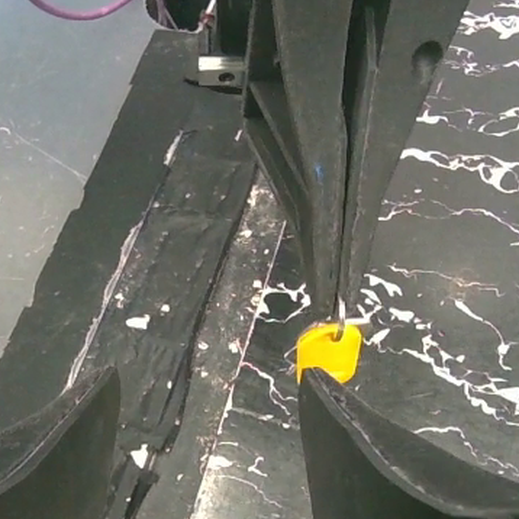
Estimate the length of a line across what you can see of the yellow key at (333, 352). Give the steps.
Physical size ≈ 2.2 cm
Edge pixels: (296, 351), (358, 353)
Apparent size = √((358 − 296)² + (353 − 351)²) = 62 px
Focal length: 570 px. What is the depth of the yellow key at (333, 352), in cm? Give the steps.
Distance = focal length × physical size ÷ apparent size = 570 × 2.2 ÷ 62 = 20.2 cm
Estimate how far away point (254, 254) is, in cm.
38.8
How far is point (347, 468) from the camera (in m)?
0.094
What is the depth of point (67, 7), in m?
0.517
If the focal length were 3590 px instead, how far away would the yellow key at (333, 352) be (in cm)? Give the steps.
Distance = focal length × physical size ÷ apparent size = 3590 × 2.2 ÷ 62 = 127.4 cm
